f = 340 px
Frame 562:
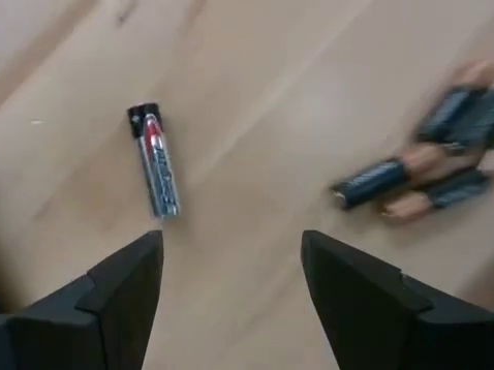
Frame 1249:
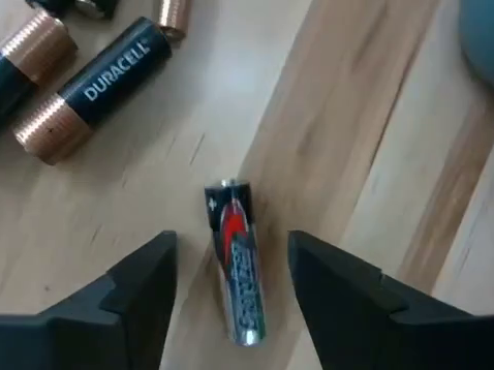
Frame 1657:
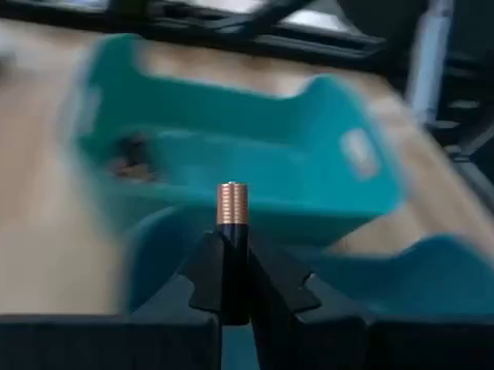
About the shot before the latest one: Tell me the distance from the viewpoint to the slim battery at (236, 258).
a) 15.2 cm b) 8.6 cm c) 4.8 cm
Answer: b
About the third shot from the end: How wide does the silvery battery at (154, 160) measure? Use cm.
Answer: 1.2 cm.
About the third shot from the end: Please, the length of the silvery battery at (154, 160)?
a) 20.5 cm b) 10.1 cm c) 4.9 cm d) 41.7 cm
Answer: c
